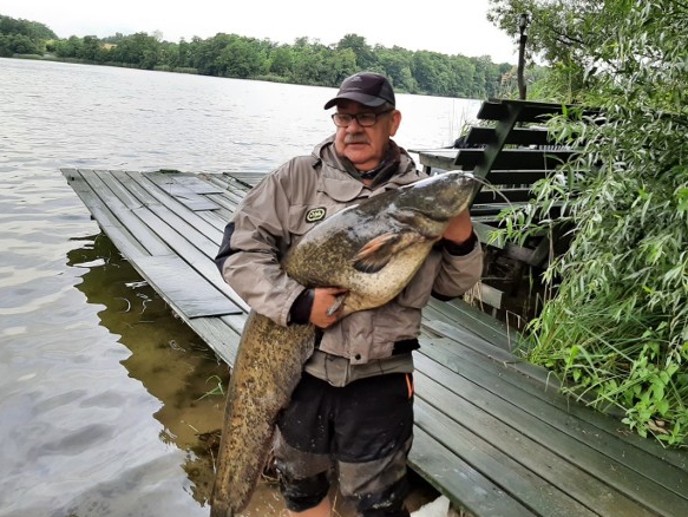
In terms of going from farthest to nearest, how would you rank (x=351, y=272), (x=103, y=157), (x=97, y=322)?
(x=103, y=157)
(x=97, y=322)
(x=351, y=272)

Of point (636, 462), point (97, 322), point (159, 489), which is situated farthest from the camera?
point (97, 322)

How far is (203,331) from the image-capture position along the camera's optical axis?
13.2 ft

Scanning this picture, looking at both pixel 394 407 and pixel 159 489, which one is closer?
pixel 394 407

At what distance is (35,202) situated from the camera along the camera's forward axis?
9.51 m

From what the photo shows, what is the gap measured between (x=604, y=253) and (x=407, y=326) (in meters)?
1.91

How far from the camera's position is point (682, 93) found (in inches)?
121

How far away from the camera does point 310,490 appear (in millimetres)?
2140

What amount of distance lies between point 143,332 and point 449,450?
11.7ft

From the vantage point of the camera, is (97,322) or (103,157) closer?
(97,322)

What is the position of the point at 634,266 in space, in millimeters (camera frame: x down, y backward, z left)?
(47, -3337, -1801)

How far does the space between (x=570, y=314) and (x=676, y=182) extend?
1.00m

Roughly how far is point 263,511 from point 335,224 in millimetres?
1931

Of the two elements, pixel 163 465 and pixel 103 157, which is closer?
pixel 163 465

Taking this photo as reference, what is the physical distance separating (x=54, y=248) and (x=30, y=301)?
189 cm

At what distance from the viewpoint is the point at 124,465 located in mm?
3484

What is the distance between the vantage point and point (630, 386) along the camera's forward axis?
3.06 m

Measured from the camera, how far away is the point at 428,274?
1985 mm

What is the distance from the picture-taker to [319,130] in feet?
87.1

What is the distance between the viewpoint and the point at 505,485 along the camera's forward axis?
242 centimetres

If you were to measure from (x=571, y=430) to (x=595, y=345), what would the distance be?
779mm

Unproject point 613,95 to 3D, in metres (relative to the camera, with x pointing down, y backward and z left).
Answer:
(-1.03, -3.40, -1.70)

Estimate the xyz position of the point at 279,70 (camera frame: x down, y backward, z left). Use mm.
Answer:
(-24972, -72157, 8595)
